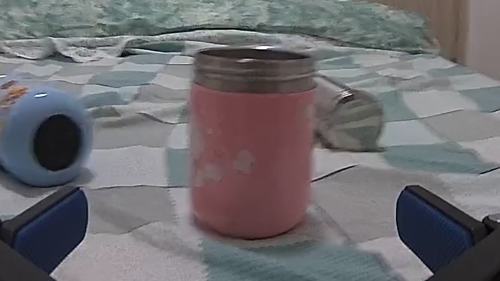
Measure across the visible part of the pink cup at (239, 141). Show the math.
Physical span ≈ 7.7 cm
Edges: (189, 139), (313, 145)
Span in pixels = √((313 - 189)² + (145 - 139)²) = 124 px
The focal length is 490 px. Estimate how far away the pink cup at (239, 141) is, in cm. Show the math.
Distance from the camera = focal length · physical span / span in pixels = 490 · 7.7 / 124 = 30.4 cm
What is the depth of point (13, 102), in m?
0.343
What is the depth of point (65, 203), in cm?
12.3
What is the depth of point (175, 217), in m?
0.309
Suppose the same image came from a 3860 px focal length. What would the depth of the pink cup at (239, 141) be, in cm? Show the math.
Distance from the camera = focal length · physical span / span in pixels = 3860 · 7.7 / 124 = 239.7 cm
